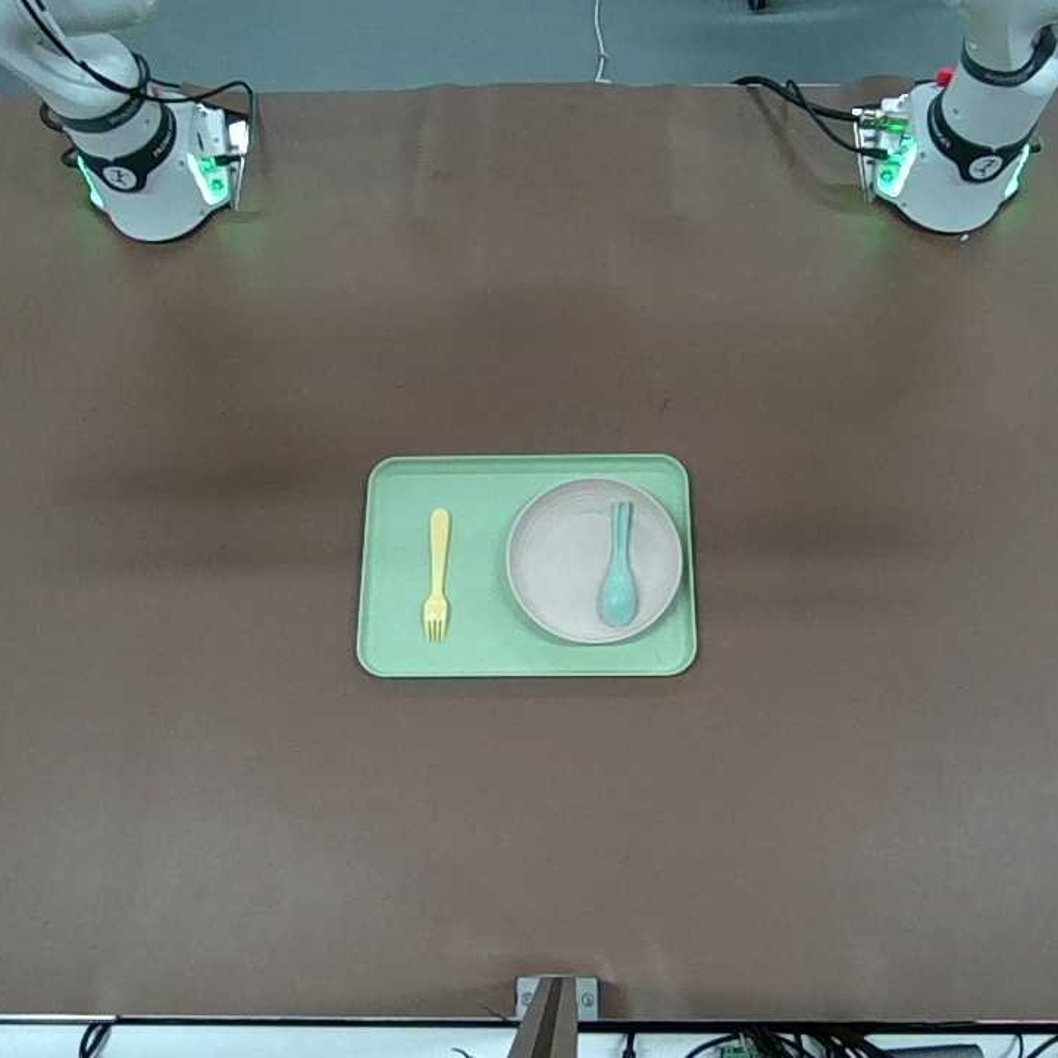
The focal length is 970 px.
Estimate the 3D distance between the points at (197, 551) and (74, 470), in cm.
19.6
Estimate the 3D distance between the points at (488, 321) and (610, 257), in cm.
18.3
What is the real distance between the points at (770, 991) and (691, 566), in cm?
44.6
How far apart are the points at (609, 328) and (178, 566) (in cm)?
60.3
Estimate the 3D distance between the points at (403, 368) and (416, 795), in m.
0.528
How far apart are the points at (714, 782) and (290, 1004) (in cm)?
48.8
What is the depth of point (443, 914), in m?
1.000
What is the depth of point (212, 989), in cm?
97.5
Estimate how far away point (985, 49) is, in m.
1.041
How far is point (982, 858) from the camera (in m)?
1.007
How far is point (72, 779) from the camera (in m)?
1.053
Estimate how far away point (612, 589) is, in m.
1.086
